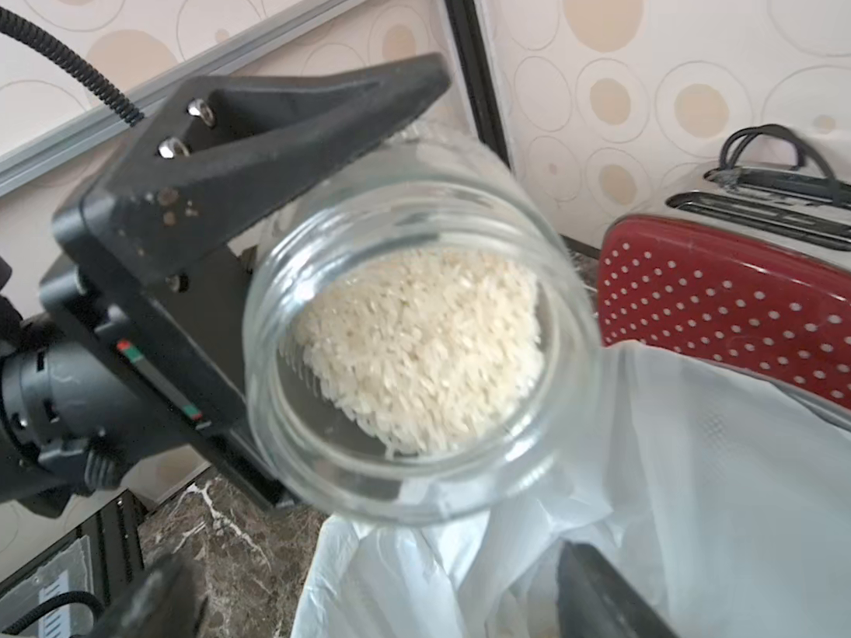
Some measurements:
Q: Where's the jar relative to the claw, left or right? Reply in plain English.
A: Horizontally, the jar is offset from the gripper to the left.
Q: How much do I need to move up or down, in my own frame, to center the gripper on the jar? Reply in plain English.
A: Measured in the wrist cam image, the jar's vertical distance from the end effector's aim line is 1.9 inches up.
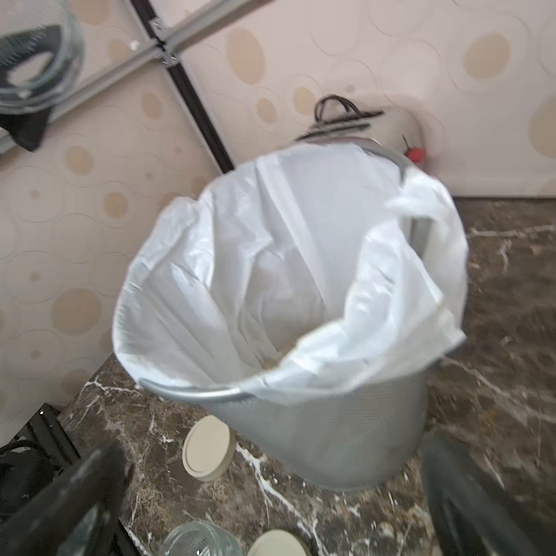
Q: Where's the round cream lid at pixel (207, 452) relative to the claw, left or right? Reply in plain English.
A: Horizontally, the round cream lid at pixel (207, 452) is offset from the gripper to the left.
